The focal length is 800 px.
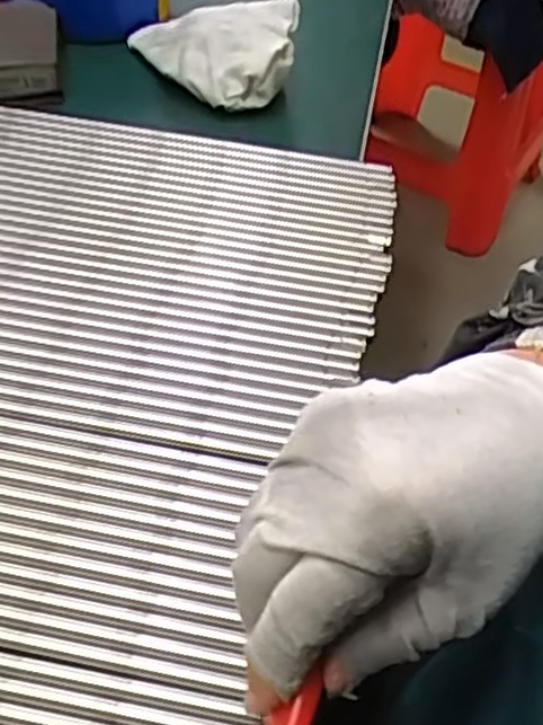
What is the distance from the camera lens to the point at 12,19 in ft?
1.76

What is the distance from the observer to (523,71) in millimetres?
1362

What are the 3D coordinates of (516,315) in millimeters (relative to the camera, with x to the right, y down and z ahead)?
(84, -15, 277)

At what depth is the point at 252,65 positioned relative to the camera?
49.3 cm

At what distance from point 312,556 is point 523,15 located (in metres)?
1.32

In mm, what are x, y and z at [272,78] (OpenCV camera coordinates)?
(1, -166, 501)

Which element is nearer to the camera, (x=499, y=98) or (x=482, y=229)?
(x=499, y=98)

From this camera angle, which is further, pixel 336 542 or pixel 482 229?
pixel 482 229

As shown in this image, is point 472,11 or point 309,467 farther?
point 472,11

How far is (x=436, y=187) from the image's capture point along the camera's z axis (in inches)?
58.90

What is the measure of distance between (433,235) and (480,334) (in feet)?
4.24

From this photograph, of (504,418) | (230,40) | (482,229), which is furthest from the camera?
(482,229)

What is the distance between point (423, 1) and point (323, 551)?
1349 mm

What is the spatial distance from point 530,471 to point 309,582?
7.0 cm

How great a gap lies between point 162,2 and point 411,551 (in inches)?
19.01

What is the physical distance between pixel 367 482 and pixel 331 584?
2.9 cm

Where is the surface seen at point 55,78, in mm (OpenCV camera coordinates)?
(-128, -166, 502)

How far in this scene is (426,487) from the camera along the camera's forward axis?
211mm

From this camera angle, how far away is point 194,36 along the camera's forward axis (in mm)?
505

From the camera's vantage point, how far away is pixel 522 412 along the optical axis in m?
0.23

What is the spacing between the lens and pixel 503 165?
1.51m

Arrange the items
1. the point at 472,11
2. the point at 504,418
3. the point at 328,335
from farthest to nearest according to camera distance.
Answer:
the point at 472,11 → the point at 328,335 → the point at 504,418

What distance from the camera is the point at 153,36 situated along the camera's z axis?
0.54 metres
